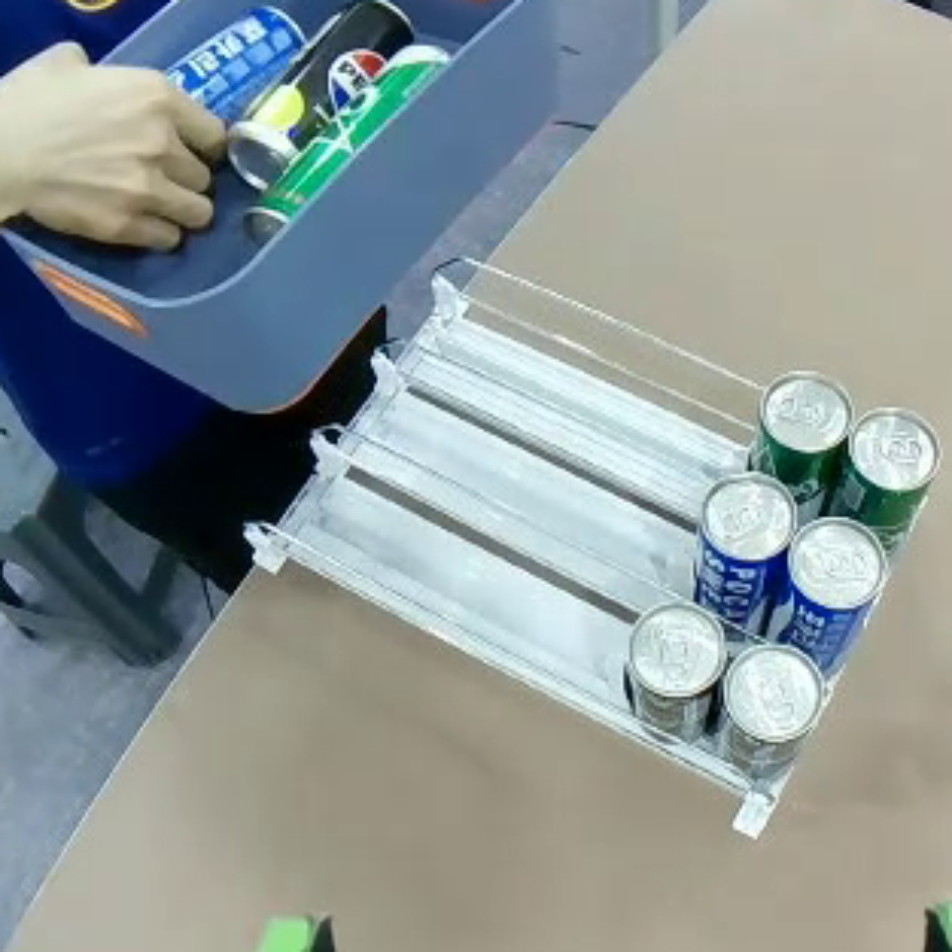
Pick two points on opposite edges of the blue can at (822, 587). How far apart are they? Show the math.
Physical size: about 4.5 cm
Opposite edges: (788, 570), (867, 610)
Size in the image = sqrt((867 - 788)^2 + (610 - 570)^2) = 89 px
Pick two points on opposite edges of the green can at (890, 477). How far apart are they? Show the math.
Physical size: about 4.8 cm
Opposite edges: (846, 459), (927, 493)
Size in the image = sqrt((927 - 846)^2 + (493 - 459)^2) = 88 px
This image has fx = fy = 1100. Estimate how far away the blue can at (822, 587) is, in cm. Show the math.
Depth = focal length * physical size / size in the image = 1100 * 4.5 / 89 = 55.6 cm
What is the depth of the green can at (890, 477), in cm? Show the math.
Depth = focal length * physical size / size in the image = 1100 * 4.8 / 88 = 60.0 cm
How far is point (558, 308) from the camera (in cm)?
78.7
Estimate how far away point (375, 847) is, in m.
0.649
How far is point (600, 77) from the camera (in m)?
2.099
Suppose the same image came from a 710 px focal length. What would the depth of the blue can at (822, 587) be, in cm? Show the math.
Depth = focal length * physical size / size in the image = 710 * 4.5 / 89 = 35.9 cm
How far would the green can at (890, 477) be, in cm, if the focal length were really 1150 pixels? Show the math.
Depth = focal length * physical size / size in the image = 1150 * 4.8 / 88 = 62.7 cm
